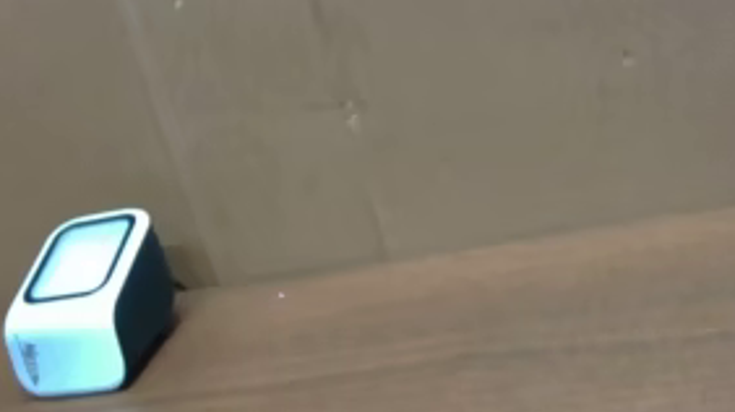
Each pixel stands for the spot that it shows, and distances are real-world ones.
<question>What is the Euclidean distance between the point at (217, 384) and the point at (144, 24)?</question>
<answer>approximately 27 centimetres</answer>
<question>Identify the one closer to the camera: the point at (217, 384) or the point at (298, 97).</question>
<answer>the point at (217, 384)</answer>
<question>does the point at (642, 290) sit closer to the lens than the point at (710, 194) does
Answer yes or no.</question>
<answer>yes</answer>
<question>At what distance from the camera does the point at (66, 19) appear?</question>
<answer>approximately 64 centimetres</answer>
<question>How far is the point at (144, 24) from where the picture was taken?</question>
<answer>approximately 63 centimetres</answer>
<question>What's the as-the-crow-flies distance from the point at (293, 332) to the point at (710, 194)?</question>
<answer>approximately 30 centimetres</answer>
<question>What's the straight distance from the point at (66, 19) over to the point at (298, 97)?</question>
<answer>approximately 18 centimetres</answer>
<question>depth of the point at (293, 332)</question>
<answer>approximately 58 centimetres</answer>
